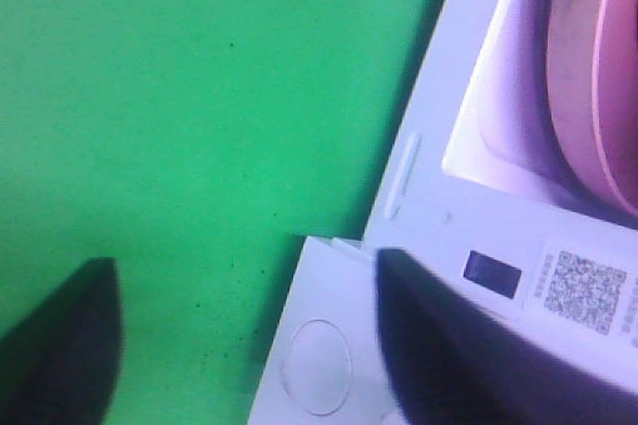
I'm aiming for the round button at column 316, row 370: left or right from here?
right
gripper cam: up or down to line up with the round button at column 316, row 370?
down
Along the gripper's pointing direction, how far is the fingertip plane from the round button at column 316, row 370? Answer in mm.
approximately 87 mm
